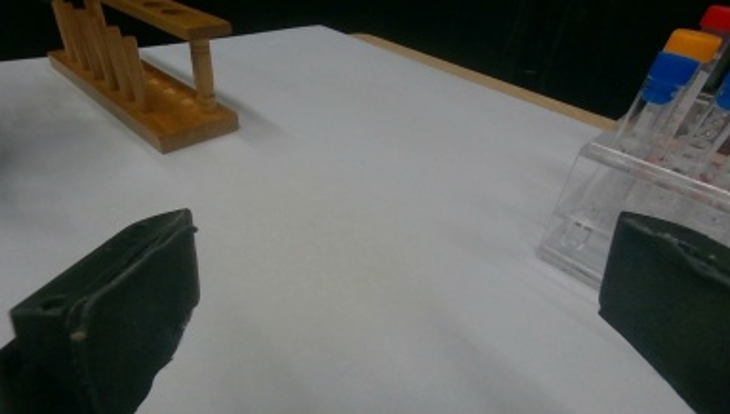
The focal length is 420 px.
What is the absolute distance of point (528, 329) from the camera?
7.88 inches

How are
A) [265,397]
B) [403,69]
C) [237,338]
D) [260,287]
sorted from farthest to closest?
1. [403,69]
2. [260,287]
3. [237,338]
4. [265,397]

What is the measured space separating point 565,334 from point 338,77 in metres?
0.365

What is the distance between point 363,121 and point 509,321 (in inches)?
9.19

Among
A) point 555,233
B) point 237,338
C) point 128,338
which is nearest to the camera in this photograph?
point 128,338

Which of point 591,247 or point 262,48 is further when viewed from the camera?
point 262,48

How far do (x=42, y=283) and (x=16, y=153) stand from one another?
14.9 centimetres

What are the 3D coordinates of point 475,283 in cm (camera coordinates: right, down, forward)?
(5.9, 4.0, 22.2)

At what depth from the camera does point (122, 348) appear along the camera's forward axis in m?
0.062

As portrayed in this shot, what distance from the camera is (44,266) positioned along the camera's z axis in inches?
8.03

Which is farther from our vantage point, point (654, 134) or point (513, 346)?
point (654, 134)

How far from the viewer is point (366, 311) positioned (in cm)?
20.0

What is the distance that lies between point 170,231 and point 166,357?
0.074 ft

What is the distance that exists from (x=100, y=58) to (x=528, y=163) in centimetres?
36.7

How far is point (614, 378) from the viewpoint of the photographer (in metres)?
0.182

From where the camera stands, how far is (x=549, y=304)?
21.4cm

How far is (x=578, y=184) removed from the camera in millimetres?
216

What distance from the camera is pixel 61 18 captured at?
36.4 centimetres

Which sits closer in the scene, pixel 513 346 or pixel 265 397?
pixel 265 397

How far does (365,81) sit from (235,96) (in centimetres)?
14.9

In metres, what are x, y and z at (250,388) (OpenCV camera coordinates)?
(-0.045, 0.072, 0.163)

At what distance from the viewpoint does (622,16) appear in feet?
5.911

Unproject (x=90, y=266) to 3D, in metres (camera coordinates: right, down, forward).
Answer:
(-0.043, 0.009, 0.063)
